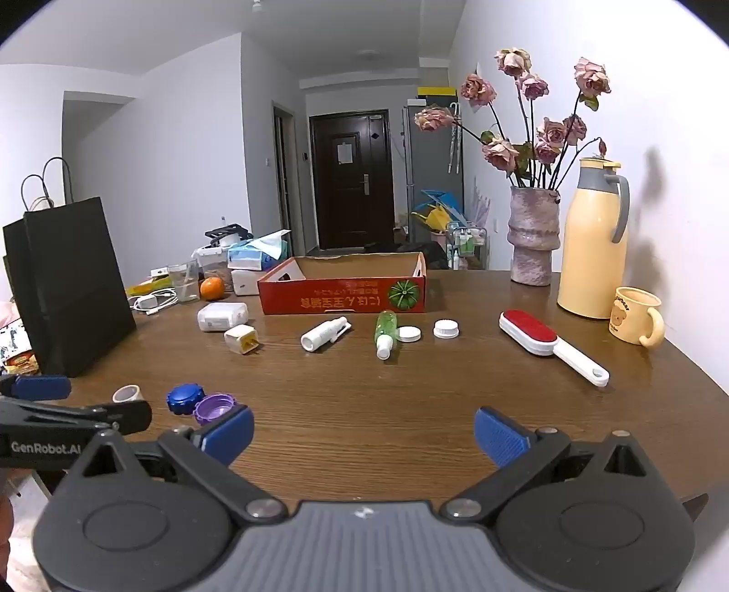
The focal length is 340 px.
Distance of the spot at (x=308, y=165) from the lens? The camera is 4649 millimetres from the spot at (x=308, y=165).
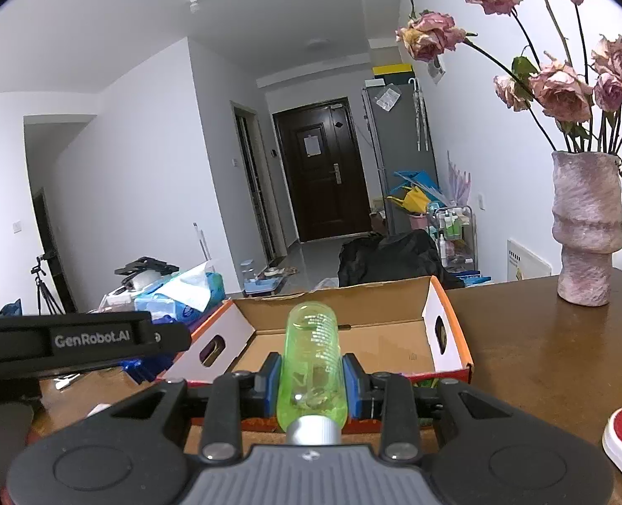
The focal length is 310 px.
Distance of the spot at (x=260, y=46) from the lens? The camera is 3129 millimetres from the spot at (x=260, y=46).
